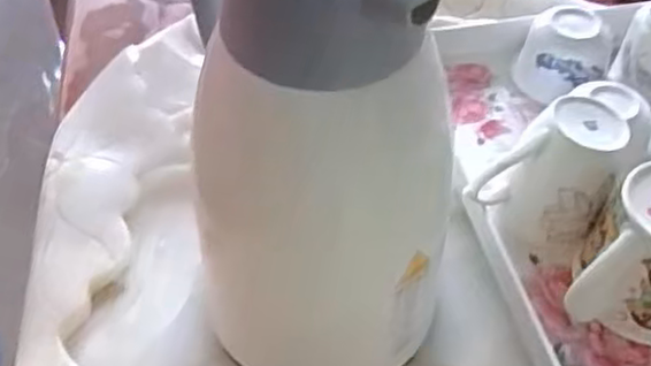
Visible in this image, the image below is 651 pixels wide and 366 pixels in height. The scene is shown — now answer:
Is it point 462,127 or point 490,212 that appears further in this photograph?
point 462,127

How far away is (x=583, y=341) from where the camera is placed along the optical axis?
0.501m

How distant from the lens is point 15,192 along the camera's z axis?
1401mm

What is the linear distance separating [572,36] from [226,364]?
346 millimetres

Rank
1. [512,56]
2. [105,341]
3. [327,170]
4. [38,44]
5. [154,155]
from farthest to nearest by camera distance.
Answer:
[38,44] > [512,56] > [154,155] > [105,341] > [327,170]

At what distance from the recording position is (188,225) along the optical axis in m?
0.553

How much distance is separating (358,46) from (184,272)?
0.243 meters

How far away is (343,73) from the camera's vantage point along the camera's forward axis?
1.177 ft

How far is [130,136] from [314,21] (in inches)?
12.36

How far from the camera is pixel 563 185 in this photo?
505 mm

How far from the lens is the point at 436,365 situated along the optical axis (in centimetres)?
50.0

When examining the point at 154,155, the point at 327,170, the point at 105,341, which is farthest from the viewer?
the point at 154,155

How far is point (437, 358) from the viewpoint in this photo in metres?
0.502

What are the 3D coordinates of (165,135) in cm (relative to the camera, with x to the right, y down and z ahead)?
(-11.8, -3.5, 61.2)

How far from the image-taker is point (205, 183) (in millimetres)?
498

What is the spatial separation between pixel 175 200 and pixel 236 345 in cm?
12.2

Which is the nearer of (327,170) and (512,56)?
(327,170)

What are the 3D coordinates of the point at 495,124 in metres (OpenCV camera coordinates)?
(0.127, -0.043, 0.620)

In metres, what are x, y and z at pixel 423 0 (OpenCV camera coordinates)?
(0.037, -0.069, 0.313)

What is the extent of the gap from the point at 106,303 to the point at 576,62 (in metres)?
0.372

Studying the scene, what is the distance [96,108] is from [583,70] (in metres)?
0.366

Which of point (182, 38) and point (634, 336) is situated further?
point (182, 38)

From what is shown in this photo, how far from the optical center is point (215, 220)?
503 millimetres
